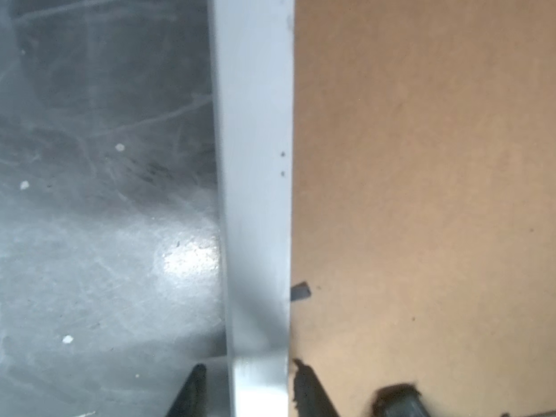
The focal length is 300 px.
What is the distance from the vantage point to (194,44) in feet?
0.351

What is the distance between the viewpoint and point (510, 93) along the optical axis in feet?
0.361

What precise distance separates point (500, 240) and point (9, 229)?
20.2 cm

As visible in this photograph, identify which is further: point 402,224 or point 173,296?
point 173,296

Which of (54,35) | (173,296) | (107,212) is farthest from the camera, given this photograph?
(173,296)

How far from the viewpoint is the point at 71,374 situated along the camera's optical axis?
143mm

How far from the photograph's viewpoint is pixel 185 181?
123 millimetres

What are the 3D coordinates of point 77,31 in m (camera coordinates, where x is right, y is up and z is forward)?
(-0.068, 0.056, 0.097)

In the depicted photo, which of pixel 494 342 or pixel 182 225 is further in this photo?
pixel 494 342

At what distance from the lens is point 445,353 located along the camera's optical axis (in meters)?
0.151

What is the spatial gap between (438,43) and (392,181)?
0.142ft

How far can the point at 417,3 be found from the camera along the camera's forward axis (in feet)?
0.314

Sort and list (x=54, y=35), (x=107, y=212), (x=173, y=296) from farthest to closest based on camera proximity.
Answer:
(x=173, y=296) > (x=107, y=212) > (x=54, y=35)

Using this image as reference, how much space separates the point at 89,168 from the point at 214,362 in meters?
0.113

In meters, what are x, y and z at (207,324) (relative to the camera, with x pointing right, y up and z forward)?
(-0.037, -0.056, 0.151)

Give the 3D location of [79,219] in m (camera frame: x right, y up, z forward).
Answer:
(-0.083, -0.004, 0.118)

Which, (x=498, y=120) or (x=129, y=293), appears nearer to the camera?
(x=498, y=120)

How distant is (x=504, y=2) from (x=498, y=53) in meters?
0.013

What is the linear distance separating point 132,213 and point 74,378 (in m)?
0.093

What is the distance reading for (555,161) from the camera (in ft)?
0.405

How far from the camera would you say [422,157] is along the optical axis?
0.111 metres

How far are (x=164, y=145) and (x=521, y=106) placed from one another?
0.131 m

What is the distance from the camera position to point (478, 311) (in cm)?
14.4
